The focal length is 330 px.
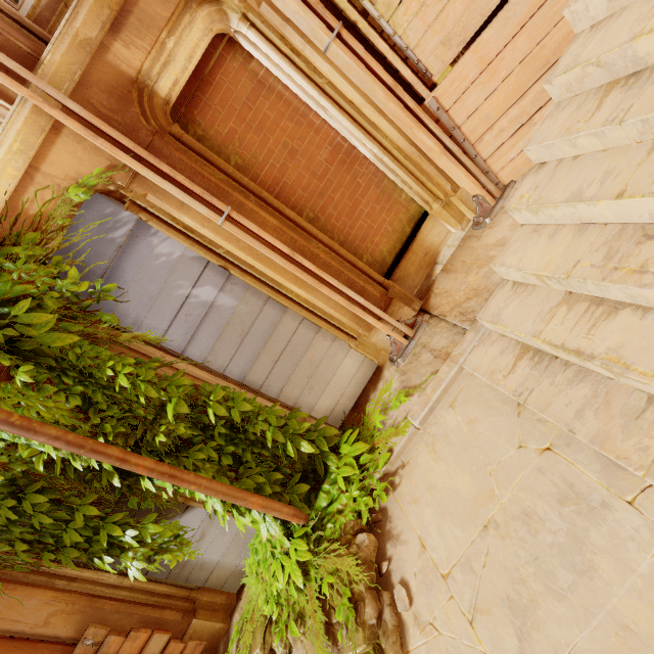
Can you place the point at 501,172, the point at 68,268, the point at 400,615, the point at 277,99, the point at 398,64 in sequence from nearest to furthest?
the point at 400,615, the point at 68,268, the point at 398,64, the point at 277,99, the point at 501,172

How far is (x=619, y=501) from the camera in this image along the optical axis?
6.72 ft

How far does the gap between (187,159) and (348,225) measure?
6.91 feet

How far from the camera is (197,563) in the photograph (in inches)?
184

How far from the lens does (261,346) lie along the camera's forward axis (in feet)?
14.1

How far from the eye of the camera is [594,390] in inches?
91.8

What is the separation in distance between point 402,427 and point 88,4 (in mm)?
5006

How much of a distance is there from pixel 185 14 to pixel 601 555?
5.56m

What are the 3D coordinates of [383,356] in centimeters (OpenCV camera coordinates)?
(82, 42, 472)

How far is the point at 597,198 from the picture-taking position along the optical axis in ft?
7.48

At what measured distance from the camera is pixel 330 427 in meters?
4.34

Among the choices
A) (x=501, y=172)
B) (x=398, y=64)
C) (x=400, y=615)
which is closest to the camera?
(x=400, y=615)

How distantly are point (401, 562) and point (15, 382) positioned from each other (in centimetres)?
405

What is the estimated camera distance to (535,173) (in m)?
2.94

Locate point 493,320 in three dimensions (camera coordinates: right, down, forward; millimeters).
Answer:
(1585, -63, 3121)

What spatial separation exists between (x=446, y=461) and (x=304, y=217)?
332 cm

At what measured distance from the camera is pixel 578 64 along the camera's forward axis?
253 centimetres

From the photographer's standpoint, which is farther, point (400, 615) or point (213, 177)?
point (213, 177)

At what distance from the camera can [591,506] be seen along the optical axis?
2.15 m

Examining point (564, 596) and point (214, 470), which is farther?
point (214, 470)

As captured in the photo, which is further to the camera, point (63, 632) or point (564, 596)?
point (63, 632)

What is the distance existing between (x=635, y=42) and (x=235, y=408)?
455 cm

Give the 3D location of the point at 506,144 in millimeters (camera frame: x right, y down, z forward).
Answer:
(2215, -2253, 4039)
